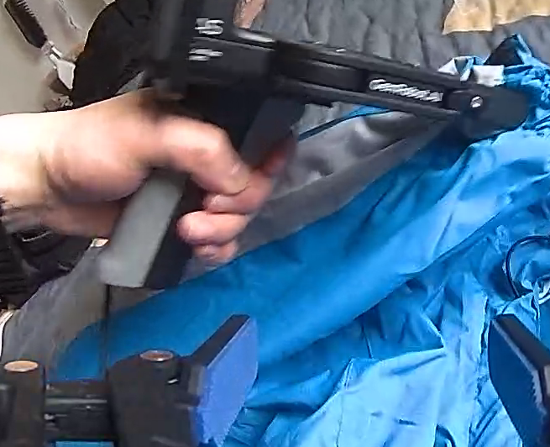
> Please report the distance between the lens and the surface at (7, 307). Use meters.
0.909 m.
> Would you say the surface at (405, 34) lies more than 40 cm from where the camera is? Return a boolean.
True
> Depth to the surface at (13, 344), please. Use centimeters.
80.0 cm.
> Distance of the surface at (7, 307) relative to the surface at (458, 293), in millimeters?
776 mm.
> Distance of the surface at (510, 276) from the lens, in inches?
13.6 in.
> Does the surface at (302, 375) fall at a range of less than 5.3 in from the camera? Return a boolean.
False
